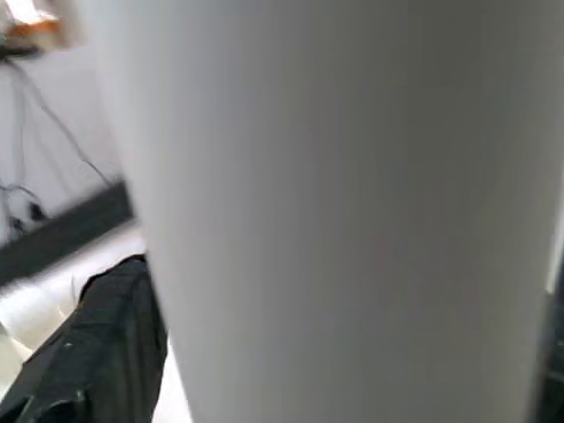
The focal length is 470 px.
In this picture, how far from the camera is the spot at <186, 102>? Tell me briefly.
The spot at <186, 102> sits 52 mm from the camera.
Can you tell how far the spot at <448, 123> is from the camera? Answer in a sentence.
The camera's distance to the spot at <448, 123> comes out to 49 mm.
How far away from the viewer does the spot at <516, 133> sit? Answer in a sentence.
The distance from the camera to the spot at <516, 133> is 68 mm.
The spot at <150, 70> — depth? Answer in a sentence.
The spot at <150, 70> lies at roughly 53 mm from the camera.
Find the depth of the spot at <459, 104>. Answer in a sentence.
The camera is separated from the spot at <459, 104> by 49 mm.
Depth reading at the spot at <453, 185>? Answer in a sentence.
The z-distance from the camera to the spot at <453, 185> is 53 mm.
